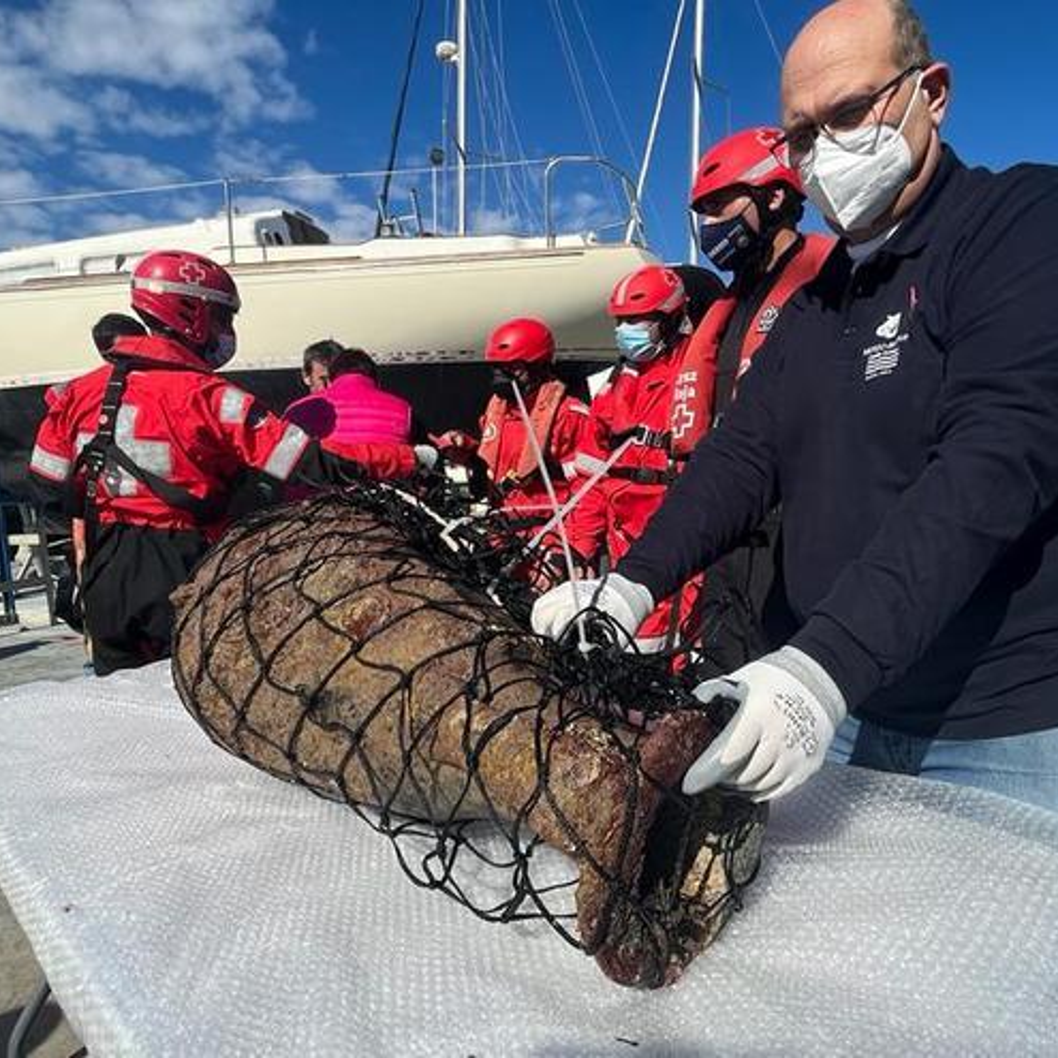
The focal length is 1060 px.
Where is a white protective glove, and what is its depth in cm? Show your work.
Position in the image: (770, 727)
Edges: (702, 791), (819, 665)
Size in pixels = √((819 - 702)² + (791 - 665)²) = 172 px
Real size ≈ 18.9 cm
Depth = focal length · real size / size in pixels = 1060 · 18.9 / 172 = 116.5 cm
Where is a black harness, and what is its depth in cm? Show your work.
Position in the image: (127, 462)
Edges: (97, 413), (197, 524)
Size in pixels = √((197 - 97)² + (524 - 413)²) = 149 px
Real size ≈ 38.8 cm
Depth = focal length · real size / size in pixels = 1060 · 38.8 / 149 = 276.0 cm
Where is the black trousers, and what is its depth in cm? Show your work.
Position in the image: (133, 593)
Edges: (107, 674), (154, 529)
Size in pixels = √((154 - 107)² + (674 - 529)²) = 152 px
Real size ≈ 40.4 cm
Depth = focal length · real size / size in pixels = 1060 · 40.4 / 152 = 281.7 cm
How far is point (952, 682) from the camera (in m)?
1.491
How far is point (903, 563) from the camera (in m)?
1.209
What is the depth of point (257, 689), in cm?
162.8
